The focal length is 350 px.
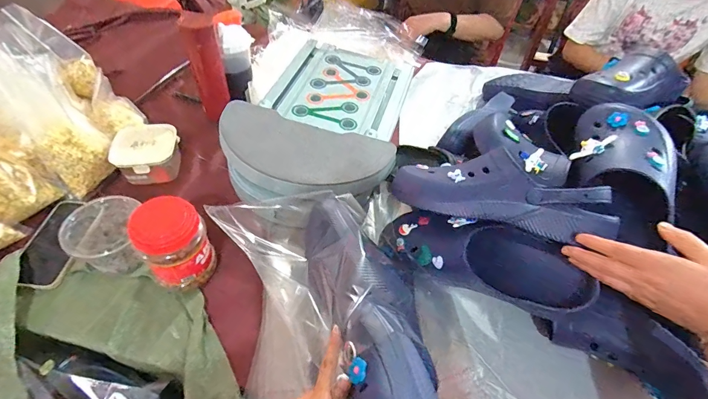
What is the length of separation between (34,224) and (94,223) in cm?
15.0

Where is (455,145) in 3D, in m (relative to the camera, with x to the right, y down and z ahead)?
(0.197, -0.103, 0.678)

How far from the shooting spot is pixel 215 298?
54.1cm

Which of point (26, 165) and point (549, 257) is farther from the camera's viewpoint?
point (26, 165)

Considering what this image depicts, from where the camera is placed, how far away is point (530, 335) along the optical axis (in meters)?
0.54

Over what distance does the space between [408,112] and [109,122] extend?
646mm

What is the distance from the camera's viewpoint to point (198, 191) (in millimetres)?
690

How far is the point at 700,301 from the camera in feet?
1.13

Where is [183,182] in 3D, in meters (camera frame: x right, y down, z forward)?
(-0.337, -0.033, 0.695)

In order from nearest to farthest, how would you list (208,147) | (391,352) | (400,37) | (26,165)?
(391,352)
(26,165)
(208,147)
(400,37)

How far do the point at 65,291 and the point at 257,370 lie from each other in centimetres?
31.7

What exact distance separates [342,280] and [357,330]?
8.1 centimetres

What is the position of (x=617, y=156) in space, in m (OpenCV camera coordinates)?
(0.377, -0.062, 0.503)

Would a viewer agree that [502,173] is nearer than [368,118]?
Yes

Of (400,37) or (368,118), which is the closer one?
(368,118)

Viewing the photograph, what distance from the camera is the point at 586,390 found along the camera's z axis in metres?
0.50

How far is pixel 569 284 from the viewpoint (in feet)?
1.55

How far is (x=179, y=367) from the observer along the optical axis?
0.48 m

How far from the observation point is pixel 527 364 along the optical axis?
1.678 feet

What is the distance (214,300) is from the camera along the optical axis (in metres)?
0.54

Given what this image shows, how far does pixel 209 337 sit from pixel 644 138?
2.248 feet

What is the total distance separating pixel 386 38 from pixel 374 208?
0.51m

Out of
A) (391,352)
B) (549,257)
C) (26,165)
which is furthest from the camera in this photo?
(26,165)
